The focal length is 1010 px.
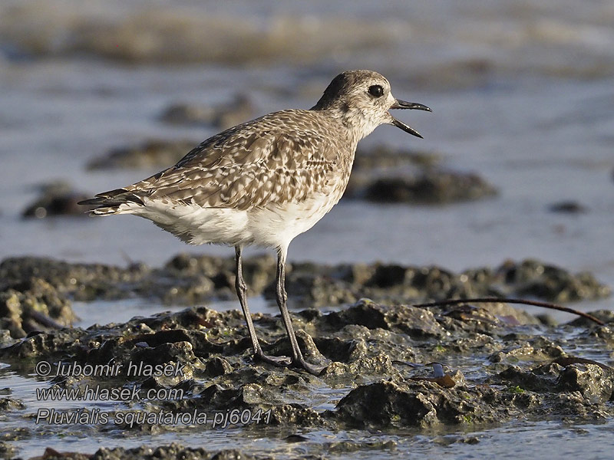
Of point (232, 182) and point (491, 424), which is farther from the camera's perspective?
point (232, 182)

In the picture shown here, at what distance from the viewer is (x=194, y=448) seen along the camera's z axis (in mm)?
4156

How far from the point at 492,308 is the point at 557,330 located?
1.93 feet

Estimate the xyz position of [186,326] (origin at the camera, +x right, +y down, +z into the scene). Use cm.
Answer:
(-71, 57, 599)

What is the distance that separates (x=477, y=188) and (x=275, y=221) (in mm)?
6311

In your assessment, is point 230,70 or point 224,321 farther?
point 230,70

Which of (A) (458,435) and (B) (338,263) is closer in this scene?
(A) (458,435)

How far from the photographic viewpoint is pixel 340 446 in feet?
14.5

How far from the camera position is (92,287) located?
25.7ft

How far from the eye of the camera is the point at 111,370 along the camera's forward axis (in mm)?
5340

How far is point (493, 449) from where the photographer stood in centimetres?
443

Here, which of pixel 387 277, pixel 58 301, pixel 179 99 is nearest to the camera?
pixel 58 301

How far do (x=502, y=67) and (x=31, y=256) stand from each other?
1274 cm

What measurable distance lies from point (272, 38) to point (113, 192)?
55.5 ft

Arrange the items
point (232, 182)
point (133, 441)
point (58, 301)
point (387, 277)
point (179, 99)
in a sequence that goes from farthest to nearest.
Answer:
point (179, 99), point (387, 277), point (58, 301), point (232, 182), point (133, 441)

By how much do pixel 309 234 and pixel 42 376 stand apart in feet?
18.4

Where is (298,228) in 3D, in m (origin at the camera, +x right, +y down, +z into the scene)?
(-0.05, -0.01, 6.16)

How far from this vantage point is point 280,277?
6254mm

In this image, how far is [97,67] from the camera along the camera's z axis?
69.2 feet

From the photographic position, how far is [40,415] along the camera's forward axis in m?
4.71

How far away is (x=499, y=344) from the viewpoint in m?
5.95

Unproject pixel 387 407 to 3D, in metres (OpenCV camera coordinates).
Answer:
(0.37, 0.82, 4.66)

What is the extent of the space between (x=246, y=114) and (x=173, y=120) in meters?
1.17
